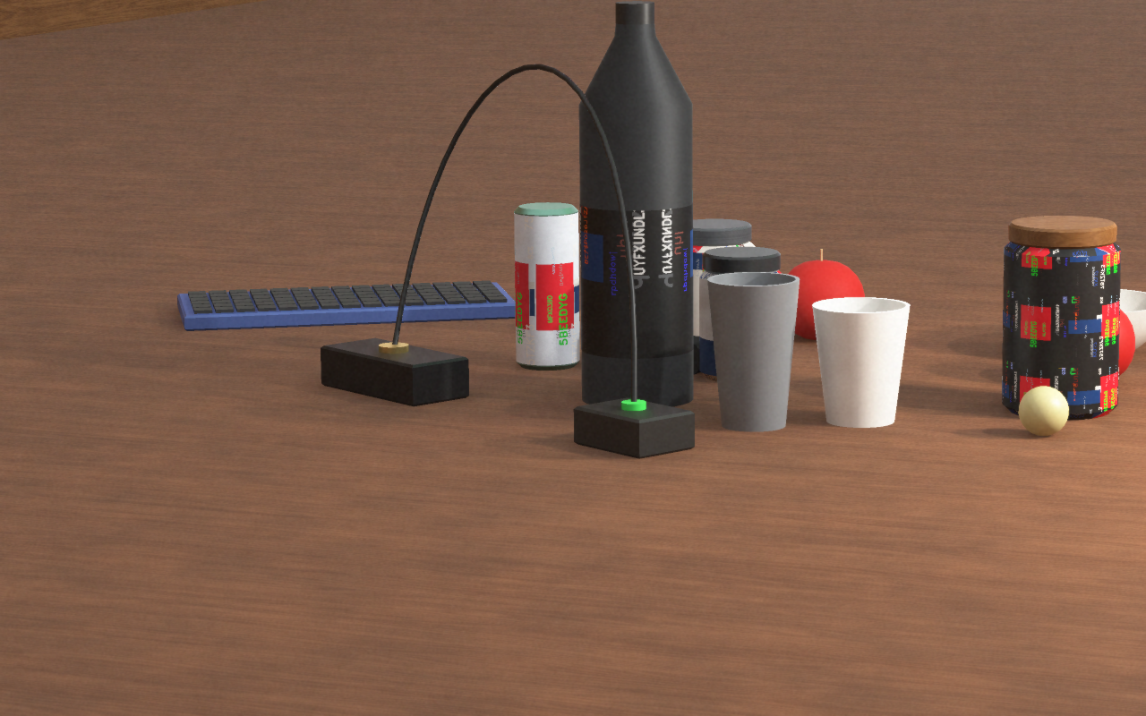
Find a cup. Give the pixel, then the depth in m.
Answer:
(753, 346), 2.397 m

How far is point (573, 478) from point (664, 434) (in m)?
0.101

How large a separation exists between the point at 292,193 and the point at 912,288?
99.8cm

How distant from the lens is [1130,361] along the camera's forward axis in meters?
2.568

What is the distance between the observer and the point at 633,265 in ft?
8.149

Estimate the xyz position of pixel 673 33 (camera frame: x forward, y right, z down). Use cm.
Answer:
(608.1, 18.9, -61.0)

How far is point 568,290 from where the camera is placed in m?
2.661

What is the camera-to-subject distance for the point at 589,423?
7.741 ft

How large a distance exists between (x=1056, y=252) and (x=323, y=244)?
116.1cm

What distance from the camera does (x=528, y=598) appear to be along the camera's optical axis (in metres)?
1.935

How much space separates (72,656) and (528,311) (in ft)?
2.962

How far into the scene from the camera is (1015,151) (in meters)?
4.156

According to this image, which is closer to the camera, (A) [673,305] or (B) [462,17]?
(A) [673,305]

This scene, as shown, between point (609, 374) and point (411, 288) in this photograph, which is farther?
point (411, 288)

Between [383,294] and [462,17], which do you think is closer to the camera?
[383,294]

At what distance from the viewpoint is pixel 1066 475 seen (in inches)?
88.76

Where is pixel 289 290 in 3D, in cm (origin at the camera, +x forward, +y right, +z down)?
(301.1, -26.4, -6.3)

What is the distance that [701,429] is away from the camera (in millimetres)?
2427
